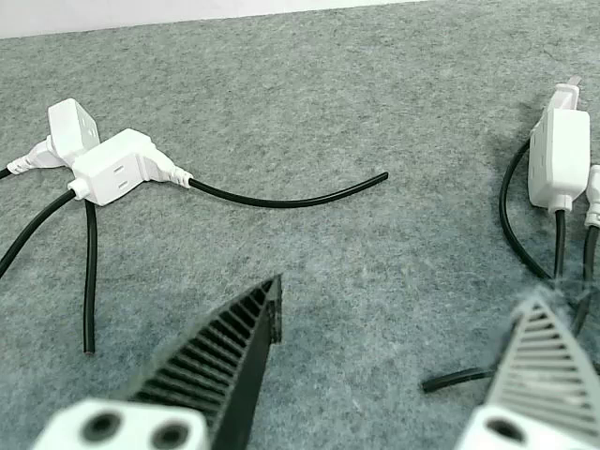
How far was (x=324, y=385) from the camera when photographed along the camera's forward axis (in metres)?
0.182

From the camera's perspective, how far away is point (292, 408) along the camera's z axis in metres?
0.178

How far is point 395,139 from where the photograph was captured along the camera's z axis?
27.2 centimetres

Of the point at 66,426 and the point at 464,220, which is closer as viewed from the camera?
the point at 66,426

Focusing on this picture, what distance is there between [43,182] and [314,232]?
0.190 m

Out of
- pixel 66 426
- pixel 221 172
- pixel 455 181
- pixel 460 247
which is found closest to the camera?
pixel 66 426

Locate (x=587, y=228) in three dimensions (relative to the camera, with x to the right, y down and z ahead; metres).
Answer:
(0.143, 0.001, 0.212)

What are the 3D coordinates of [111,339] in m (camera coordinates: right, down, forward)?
(-0.092, 0.055, 0.207)

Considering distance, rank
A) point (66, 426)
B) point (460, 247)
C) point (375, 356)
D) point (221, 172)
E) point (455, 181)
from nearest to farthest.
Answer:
point (66, 426), point (375, 356), point (460, 247), point (455, 181), point (221, 172)

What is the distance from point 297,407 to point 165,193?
0.505 feet

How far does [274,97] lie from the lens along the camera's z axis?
0.314 m

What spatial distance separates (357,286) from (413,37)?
0.233 metres

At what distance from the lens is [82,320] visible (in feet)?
0.706

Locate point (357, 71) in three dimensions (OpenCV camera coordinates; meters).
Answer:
(0.044, -0.117, 0.322)

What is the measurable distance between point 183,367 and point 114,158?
19.3 cm

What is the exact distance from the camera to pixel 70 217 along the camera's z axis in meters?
0.262

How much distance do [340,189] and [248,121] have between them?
0.309 feet

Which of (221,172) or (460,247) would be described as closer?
(460,247)

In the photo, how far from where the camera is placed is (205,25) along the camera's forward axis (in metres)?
0.392

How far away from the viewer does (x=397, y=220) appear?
0.232 meters

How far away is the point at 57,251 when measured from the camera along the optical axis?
0.246 meters

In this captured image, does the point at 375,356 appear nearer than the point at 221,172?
Yes

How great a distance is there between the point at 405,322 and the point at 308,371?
0.162ft
